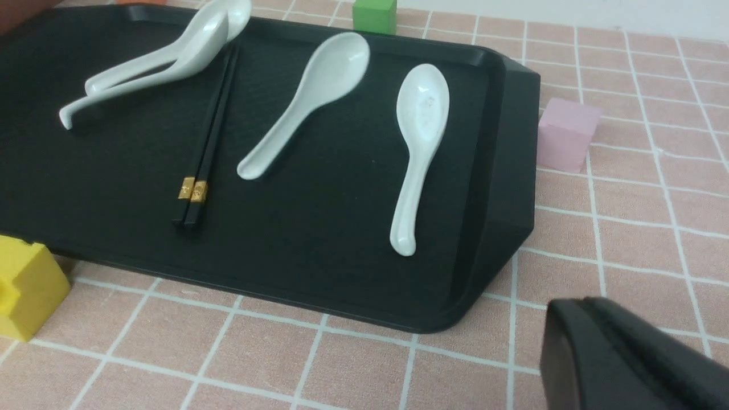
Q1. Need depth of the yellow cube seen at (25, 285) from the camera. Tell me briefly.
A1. 25.5 cm.

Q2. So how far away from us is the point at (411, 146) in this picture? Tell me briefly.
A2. Estimated at 35.2 cm.

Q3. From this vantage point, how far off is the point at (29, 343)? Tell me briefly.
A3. Depth: 25.8 cm.

